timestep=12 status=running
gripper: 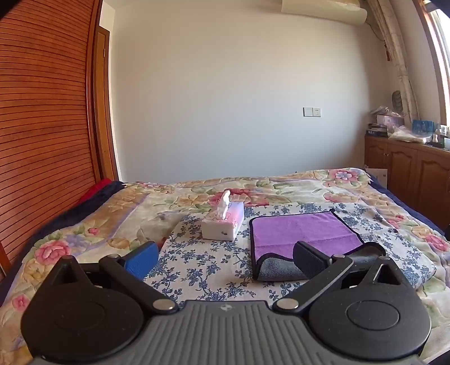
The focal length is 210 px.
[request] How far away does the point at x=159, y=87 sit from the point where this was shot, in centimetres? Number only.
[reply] 154.4
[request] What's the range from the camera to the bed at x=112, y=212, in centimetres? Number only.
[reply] 67.1
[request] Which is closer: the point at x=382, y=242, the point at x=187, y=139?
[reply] point at x=382, y=242
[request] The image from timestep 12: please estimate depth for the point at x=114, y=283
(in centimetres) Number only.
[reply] 7.3
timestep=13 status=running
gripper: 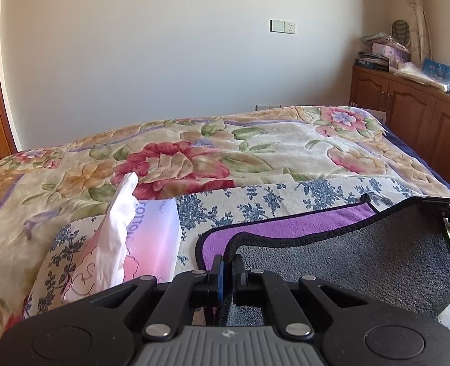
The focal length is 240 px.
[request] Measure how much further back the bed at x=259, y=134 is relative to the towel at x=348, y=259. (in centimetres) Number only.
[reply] 41.8
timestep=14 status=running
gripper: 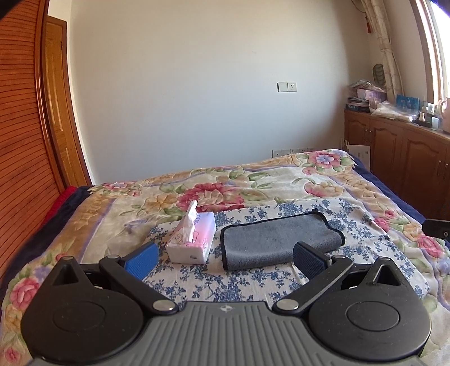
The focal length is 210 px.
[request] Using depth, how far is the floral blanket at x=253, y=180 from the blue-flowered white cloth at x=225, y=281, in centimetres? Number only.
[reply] 53.5
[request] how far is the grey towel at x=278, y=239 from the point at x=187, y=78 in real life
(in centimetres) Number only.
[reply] 137.4
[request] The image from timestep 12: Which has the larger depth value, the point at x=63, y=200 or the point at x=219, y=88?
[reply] point at x=219, y=88
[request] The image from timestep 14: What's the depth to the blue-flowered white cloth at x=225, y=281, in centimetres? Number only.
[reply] 38.0
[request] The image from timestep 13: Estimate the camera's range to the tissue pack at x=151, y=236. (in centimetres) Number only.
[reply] 20.6
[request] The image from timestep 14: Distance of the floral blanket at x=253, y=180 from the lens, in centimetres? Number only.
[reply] 85.3
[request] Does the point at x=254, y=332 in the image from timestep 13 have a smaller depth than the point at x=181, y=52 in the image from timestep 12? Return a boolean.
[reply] true
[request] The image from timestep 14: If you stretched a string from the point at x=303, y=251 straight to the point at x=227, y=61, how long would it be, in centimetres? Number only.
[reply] 157.8
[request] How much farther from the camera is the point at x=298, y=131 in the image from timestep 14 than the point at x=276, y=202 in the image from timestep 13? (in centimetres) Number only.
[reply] 125.9
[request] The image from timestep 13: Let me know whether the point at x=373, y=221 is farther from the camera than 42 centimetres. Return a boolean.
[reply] false
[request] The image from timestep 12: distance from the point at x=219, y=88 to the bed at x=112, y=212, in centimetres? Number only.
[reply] 131.4
